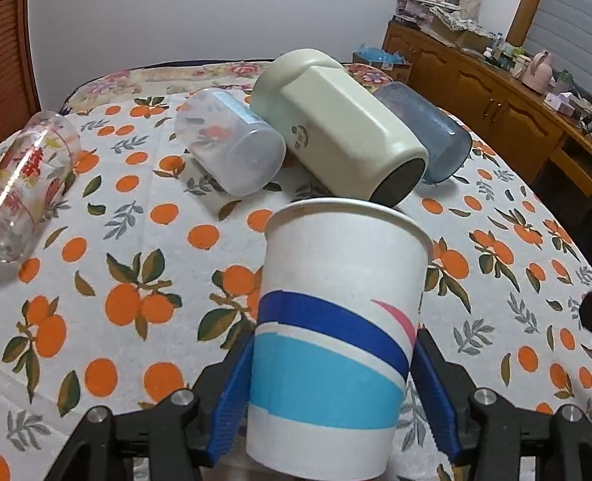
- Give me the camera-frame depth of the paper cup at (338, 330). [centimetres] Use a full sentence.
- From where the picture was taken, the paper cup at (338, 330) is about 8.3 centimetres away.
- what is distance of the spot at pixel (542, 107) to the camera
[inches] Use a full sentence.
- The distance between the lens and the spot at pixel (542, 107) is 37.2 inches.
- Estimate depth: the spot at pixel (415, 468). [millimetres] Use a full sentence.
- The distance from the camera to the spot at pixel (415, 468) is 113 millimetres.
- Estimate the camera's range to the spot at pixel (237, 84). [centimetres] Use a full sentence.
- From the viewpoint of this photo, the spot at pixel (237, 84) is 102.8 centimetres away.
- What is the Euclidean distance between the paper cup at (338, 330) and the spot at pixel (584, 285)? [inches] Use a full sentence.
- The estimated distance from the spot at pixel (584, 285) to the paper cup at (338, 330) is 12.4 inches.
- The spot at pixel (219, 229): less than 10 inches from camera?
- Yep.
